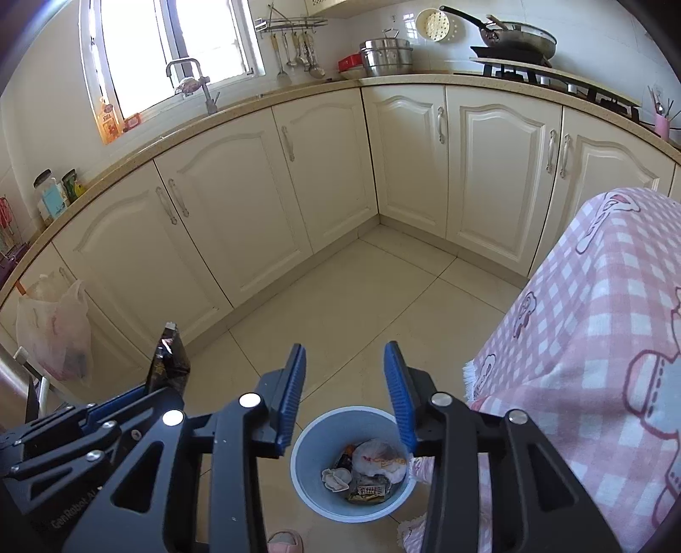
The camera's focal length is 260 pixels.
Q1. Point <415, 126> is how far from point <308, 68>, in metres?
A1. 0.905

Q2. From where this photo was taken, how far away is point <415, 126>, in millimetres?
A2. 856

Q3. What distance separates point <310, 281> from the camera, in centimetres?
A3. 117.3

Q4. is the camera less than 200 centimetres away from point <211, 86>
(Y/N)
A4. Y

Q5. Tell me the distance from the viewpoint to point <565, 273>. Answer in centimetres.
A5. 17.0

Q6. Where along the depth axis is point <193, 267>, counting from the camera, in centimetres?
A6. 81.7

